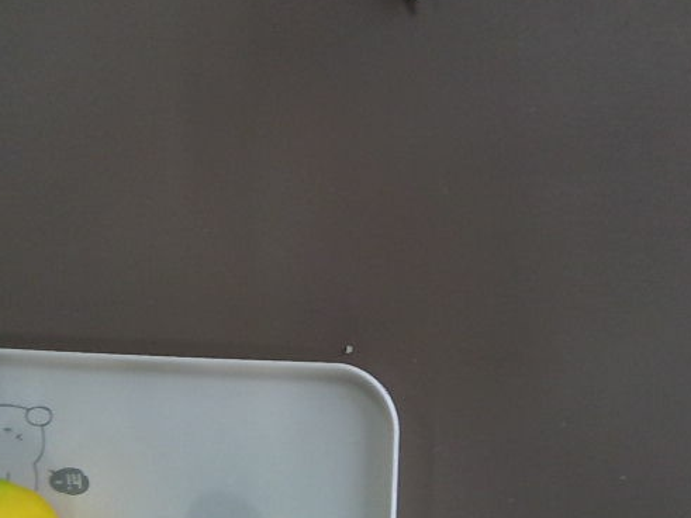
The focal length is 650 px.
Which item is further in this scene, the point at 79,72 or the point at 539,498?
the point at 79,72

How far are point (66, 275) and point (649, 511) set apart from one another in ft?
1.163

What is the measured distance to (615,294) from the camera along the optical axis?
1.080 ft

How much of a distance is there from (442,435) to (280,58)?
0.764ft

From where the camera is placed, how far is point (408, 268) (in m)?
0.355

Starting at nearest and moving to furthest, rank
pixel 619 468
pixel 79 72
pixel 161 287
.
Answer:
pixel 619 468 < pixel 161 287 < pixel 79 72

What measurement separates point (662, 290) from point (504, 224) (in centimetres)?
8.4

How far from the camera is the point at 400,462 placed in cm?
34.7

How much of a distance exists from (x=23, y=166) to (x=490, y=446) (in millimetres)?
335

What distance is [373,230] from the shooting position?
362 millimetres

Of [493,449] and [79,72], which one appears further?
[79,72]

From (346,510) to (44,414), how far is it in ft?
0.650

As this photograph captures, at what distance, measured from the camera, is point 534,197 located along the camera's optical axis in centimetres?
34.3

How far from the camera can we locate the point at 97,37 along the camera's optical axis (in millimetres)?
416

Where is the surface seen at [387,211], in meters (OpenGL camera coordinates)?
(0.023, 0.026, -0.361)

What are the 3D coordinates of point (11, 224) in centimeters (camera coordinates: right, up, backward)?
(-21.5, 2.2, -41.9)

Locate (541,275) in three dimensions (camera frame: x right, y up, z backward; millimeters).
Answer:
(101, -8, -339)

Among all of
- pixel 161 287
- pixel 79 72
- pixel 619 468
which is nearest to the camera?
pixel 619 468

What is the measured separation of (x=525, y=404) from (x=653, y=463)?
66 millimetres

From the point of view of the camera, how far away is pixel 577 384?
330 millimetres

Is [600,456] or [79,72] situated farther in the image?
[79,72]

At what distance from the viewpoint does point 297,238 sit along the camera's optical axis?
0.372 m

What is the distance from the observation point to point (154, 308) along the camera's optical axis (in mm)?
389
